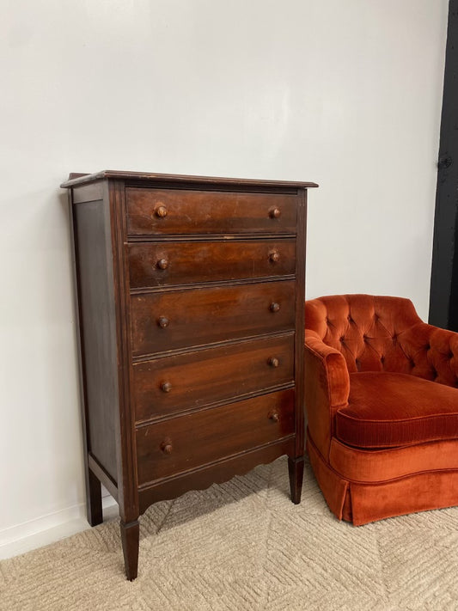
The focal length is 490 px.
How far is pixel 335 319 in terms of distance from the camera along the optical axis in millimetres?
2658

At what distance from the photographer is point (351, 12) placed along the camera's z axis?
2.71 meters

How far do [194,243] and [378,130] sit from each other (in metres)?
1.82

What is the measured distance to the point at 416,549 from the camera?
1949mm

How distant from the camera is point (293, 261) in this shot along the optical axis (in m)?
2.05

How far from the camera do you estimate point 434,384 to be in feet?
7.82

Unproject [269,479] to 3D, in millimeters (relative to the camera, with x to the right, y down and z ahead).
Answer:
(206, 883, 2469)

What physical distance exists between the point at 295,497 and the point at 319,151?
6.01 ft

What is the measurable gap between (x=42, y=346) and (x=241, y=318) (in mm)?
827

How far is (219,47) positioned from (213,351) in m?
1.45

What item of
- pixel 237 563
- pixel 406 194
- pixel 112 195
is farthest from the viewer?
pixel 406 194

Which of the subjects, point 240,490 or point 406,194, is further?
point 406,194

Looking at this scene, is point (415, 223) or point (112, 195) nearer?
point (112, 195)

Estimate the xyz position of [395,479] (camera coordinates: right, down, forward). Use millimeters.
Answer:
(713, 742, 2074)

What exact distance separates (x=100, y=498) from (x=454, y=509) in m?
1.60

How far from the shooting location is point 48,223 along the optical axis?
1.94 m

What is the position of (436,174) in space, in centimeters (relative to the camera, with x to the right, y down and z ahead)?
(144, -91, 337)

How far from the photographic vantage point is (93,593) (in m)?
1.73

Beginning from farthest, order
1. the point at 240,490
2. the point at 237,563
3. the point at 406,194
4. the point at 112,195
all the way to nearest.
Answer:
the point at 406,194 → the point at 240,490 → the point at 237,563 → the point at 112,195

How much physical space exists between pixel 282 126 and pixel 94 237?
1.32 metres

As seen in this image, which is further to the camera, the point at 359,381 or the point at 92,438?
the point at 359,381

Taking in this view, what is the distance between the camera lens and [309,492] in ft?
7.69

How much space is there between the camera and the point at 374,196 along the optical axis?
305 cm
